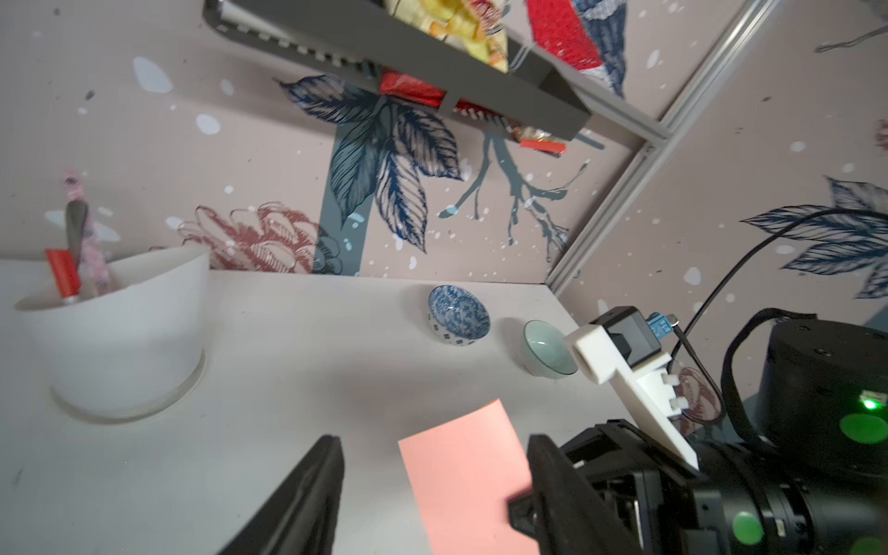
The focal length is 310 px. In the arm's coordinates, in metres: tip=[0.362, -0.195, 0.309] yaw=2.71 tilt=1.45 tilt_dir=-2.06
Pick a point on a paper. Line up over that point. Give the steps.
Paper: pixel (464, 459)
Going straight down, the gripper lands: below the picture
Error right in the picture ≈ 0.061 m
Error up in the picture ≈ 0.054 m
Picture right, in the arm's axes = (cos(yaw), sin(yaw)) = (cos(2.71), sin(2.71)) = (-0.908, 0.418)
Picture up, in the arm's axes = (-sin(yaw), cos(yaw)) = (-0.418, -0.908)
Move = error right × picture right + error up × picture up = 0.061 × (-0.908, 0.418) + 0.054 × (-0.418, -0.908) = (-0.078, -0.024) m
Goal = tip + move = (0.362, -0.195) + (-0.078, -0.024) = (0.284, -0.219) m
Length of the move = √((-0.078)² + (-0.024)²) = 0.082 m
Lined up before moving (within 0.02 m)? 0.082 ≥ 0.02, so no
